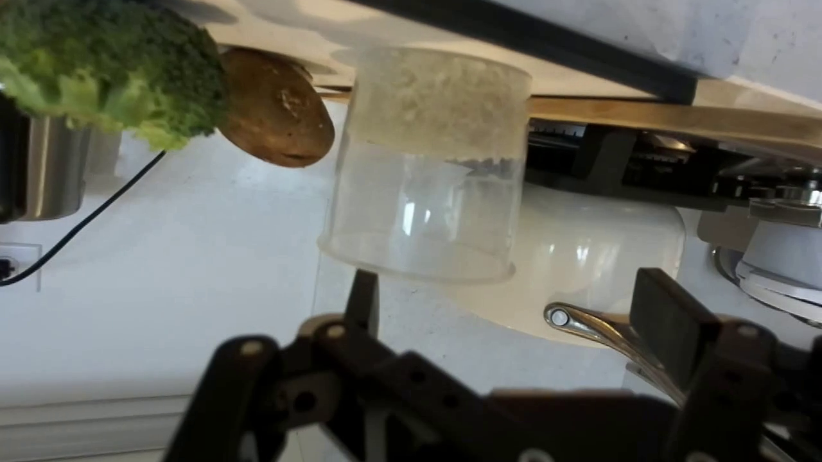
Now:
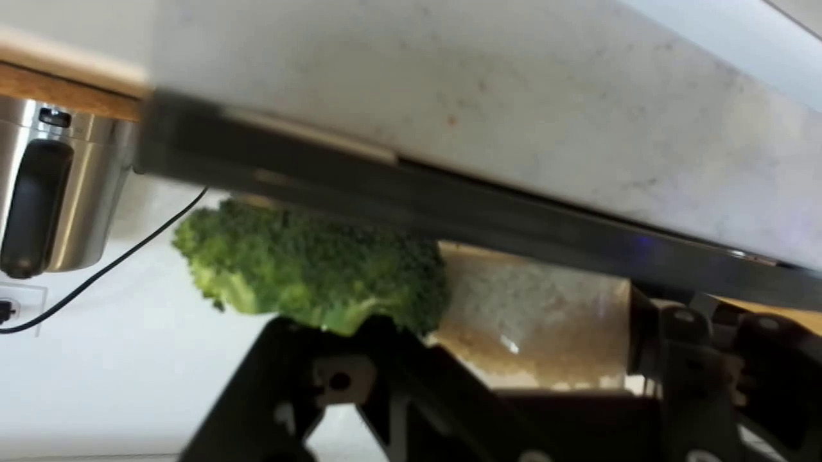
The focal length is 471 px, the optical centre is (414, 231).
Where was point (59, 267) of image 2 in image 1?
[39, 216]
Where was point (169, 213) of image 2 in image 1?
[145, 165]
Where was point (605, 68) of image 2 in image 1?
out of view
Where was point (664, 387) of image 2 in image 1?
on the gripper
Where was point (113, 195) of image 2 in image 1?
[81, 144]
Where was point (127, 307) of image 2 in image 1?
[116, 259]
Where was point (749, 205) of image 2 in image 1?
out of view
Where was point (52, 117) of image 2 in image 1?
hidden
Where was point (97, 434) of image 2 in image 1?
[103, 379]
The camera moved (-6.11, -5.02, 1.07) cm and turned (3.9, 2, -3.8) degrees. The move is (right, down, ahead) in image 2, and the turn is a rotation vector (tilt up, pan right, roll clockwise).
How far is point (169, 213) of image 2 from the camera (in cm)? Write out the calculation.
Match in image 1: (145, 165)
Lens distortion: small
Corrected for the turn = (145, 165) rotated by (-3.9, -2, 3.8) degrees = (129, 178)
Parallax in x = 129 - 169 = -40 px
Pixels from centre = 129 - 414 = -285 px
Depth = (focal length * move right - pixels from centre * move ahead) / parallax = (471 * (-6.11) - (-285) * 1.07) / (-40) = (-2877.81 - (-304.95)) / (-40) = -2572.86 / (-40) = 64.3 cm
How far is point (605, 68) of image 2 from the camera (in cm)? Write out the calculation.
Match in image 1: out of view, so can't triangulate
Estimated depth ~ 8.8 cm
